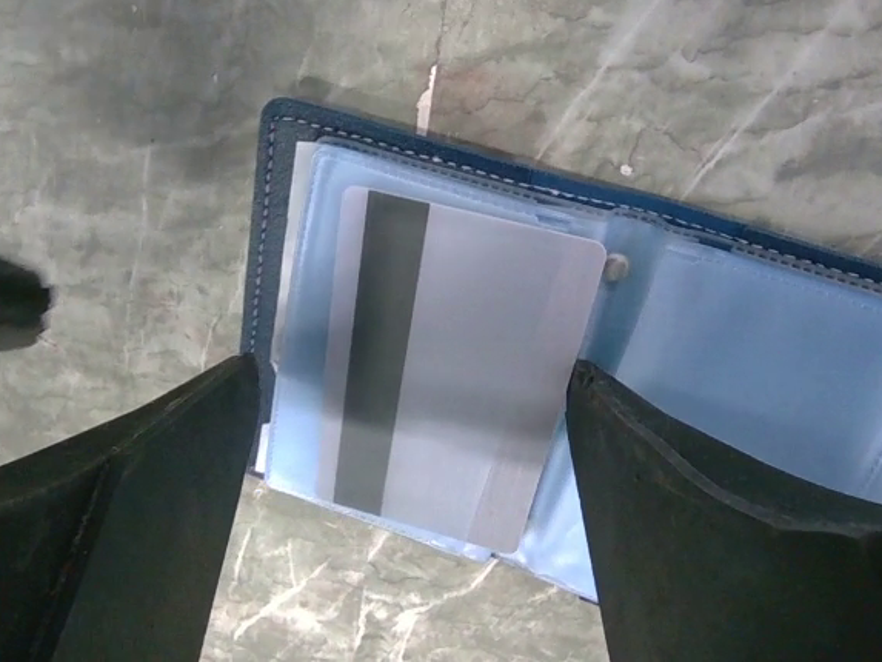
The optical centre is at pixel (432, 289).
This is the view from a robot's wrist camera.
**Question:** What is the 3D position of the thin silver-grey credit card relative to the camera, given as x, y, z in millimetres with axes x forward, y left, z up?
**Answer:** (141, -6, -1)

